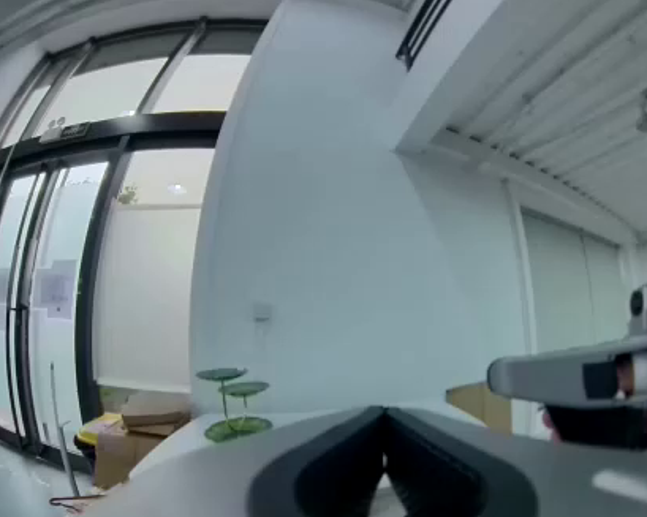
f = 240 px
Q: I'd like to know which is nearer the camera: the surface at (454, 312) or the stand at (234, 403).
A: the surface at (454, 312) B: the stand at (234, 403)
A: B
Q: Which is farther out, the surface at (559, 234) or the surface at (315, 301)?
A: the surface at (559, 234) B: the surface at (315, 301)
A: A
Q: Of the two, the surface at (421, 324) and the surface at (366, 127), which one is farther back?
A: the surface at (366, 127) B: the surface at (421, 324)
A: A
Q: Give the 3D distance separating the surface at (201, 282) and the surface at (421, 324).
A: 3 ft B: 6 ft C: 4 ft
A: C
